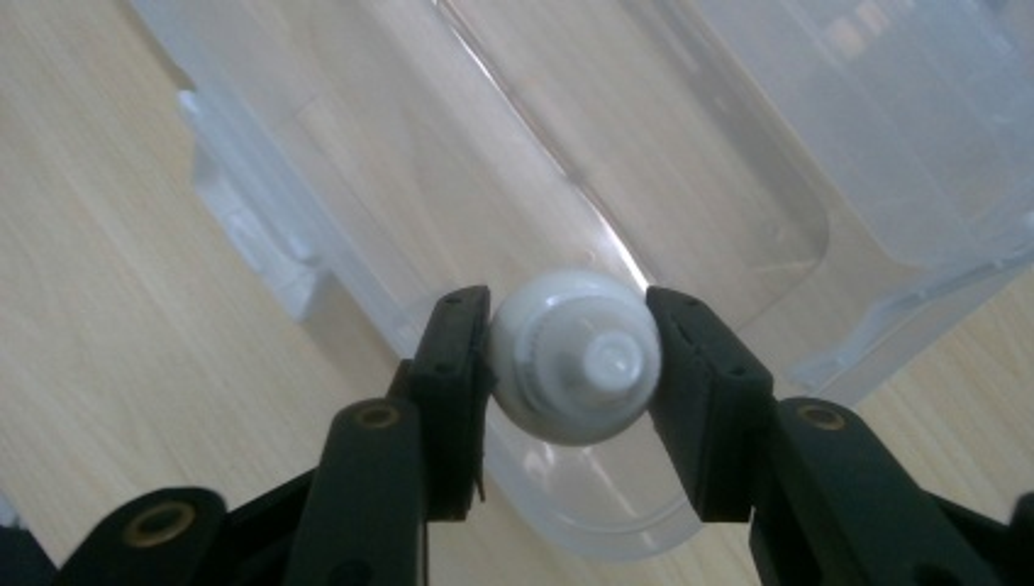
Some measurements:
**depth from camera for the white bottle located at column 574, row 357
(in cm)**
Depth: 7.9cm.

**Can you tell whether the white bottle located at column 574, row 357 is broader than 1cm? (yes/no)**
Yes.

